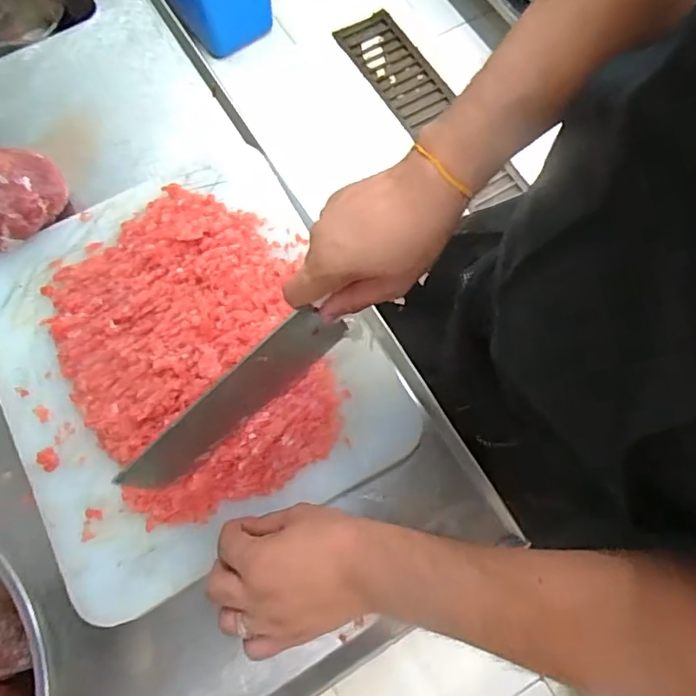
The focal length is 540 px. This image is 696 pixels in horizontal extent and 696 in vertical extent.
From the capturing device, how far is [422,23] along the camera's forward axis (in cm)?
177.4

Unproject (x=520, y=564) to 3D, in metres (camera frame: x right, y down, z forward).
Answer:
(0.108, 0.136, 0.338)

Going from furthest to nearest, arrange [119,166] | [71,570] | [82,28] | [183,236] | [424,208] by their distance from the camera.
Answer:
[82,28] > [119,166] > [183,236] > [71,570] > [424,208]

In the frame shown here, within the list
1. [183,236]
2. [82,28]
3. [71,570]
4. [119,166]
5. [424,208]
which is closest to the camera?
[424,208]

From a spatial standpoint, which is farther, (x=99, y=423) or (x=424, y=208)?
(x=99, y=423)

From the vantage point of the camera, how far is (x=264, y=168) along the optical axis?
22.73 inches

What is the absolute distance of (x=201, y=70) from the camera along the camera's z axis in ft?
2.15

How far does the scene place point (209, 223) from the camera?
545 mm

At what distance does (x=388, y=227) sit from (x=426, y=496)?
28.5cm

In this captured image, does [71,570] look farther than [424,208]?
Yes

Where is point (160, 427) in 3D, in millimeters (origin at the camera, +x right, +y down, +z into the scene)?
(-171, 72, 492)

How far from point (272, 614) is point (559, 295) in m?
0.29

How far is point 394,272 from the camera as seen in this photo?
14.41 inches

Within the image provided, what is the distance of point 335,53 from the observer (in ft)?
5.91

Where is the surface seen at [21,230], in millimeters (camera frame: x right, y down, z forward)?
(-325, -117, 536)

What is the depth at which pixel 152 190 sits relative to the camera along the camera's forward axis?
57.6cm

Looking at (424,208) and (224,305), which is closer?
(424,208)

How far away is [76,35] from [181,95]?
160 mm

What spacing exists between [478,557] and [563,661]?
0.07 m

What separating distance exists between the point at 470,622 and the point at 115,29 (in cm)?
75.7

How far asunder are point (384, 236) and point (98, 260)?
0.33m

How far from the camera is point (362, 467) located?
0.50m

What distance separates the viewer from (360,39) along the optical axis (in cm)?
179.5
